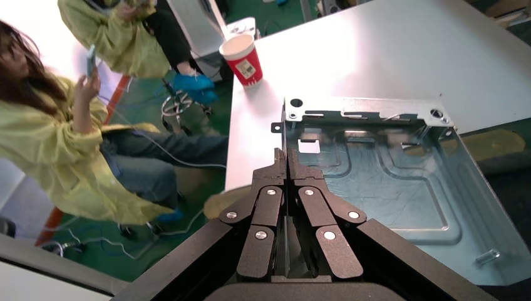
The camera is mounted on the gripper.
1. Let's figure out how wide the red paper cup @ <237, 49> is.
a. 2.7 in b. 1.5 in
a
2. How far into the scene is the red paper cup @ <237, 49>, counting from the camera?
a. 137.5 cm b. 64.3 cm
b
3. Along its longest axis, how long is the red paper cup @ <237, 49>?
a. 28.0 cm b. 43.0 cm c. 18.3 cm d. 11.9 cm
d
